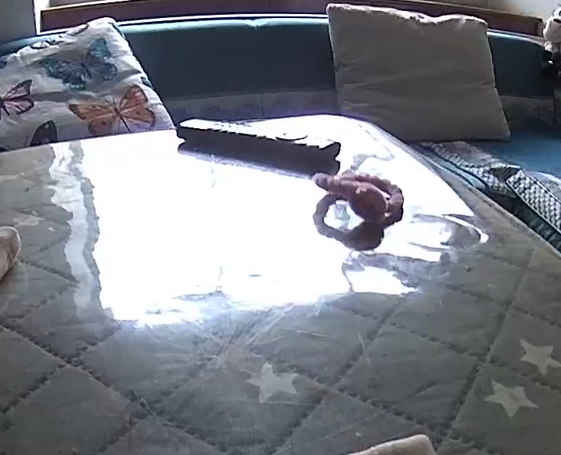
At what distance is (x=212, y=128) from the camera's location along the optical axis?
0.572 meters

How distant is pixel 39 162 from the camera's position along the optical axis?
21.48 inches

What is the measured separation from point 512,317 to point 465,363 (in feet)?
0.187

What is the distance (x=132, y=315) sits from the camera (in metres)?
0.288

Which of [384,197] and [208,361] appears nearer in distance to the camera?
[208,361]

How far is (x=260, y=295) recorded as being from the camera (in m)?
0.310

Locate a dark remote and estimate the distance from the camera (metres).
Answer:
(259, 141), 0.544 metres

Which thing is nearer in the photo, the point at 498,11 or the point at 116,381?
the point at 116,381

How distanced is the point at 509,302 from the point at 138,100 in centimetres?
151.7

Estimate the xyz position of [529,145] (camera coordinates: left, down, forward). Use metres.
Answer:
(-0.853, -0.312, 1.880)

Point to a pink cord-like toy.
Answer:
(358, 200)

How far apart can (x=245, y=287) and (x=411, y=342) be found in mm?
96

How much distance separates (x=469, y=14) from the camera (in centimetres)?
258.2

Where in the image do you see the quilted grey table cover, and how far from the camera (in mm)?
[318,369], 251 mm

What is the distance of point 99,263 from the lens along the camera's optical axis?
342 millimetres

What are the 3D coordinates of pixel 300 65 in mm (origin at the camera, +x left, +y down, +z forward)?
(-72, -572, 1989)

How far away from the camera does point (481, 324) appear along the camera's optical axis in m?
0.287

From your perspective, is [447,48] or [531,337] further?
[447,48]

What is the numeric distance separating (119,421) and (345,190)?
9.58 inches

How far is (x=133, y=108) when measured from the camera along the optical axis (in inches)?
64.45
